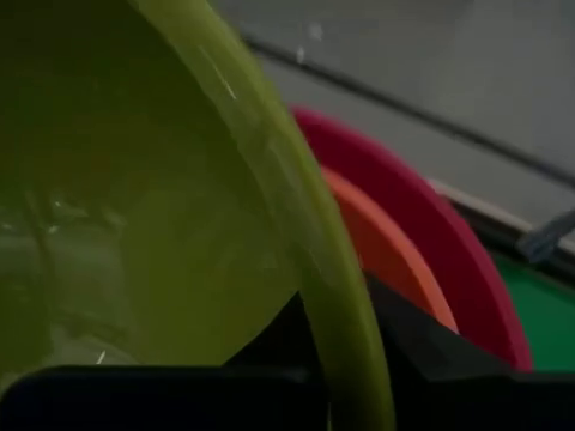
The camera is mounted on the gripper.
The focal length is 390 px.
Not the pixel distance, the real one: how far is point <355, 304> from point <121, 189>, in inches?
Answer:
3.9 in.
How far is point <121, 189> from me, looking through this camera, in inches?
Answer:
5.2 in.
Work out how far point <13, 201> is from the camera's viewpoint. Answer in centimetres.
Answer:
13.8 cm.
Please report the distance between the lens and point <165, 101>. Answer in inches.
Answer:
4.4 in.
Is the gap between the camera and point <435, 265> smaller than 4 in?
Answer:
No.
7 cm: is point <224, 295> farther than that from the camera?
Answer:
Yes.
